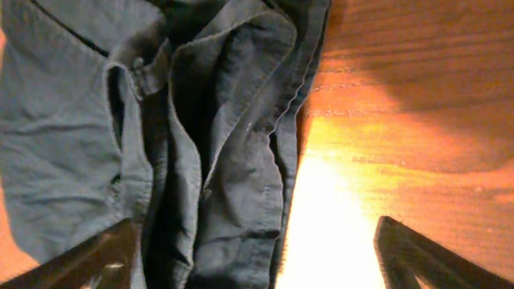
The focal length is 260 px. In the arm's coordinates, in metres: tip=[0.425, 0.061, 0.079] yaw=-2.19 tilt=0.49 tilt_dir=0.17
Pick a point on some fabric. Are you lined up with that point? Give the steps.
Fabric: at (100, 67)
Going straight down, the gripper lands at: (302, 183)
Offset right in the picture ≈ -0.178 m
Offset up in the picture ≈ 0.090 m
Picture right, in the arm's axes = (cos(yaw), sin(yaw)) = (cos(-2.19), sin(-2.19)) = (-0.580, -0.814)
Picture up, in the arm's axes = (-sin(yaw), cos(yaw)) = (0.814, -0.580)
Move = offset right * picture right + offset up * picture up = -0.178 * (-0.580, -0.814) + 0.090 * (0.814, -0.580) = (0.176, 0.093) m
New position = tip + move = (0.425, 0.061) + (0.176, 0.093) = (0.601, 0.154) m
Distance to move = sqrt(0.176^2 + 0.093^2) = 0.199 m
Lined up (within 0.02 m)? 0.199 >= 0.02, so no
